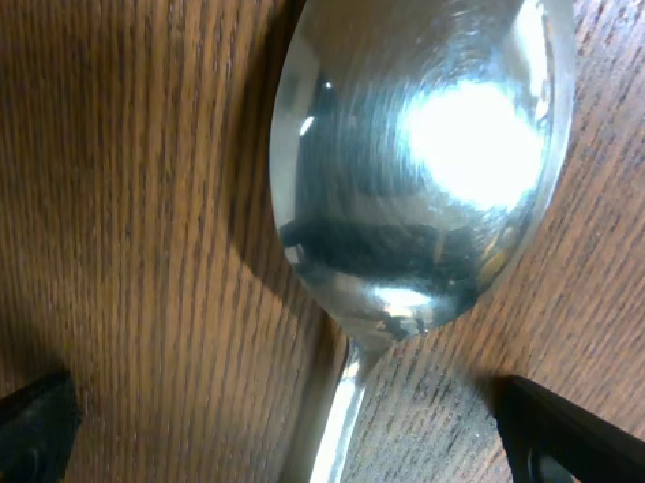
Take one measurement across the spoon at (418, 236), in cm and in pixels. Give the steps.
Real span ≈ 4.1 cm
Edges: (280, 236), (531, 236)
Span in the image = 531 - 280 = 251 px
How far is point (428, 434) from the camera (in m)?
0.100
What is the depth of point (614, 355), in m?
0.089
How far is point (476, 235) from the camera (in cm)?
6.8
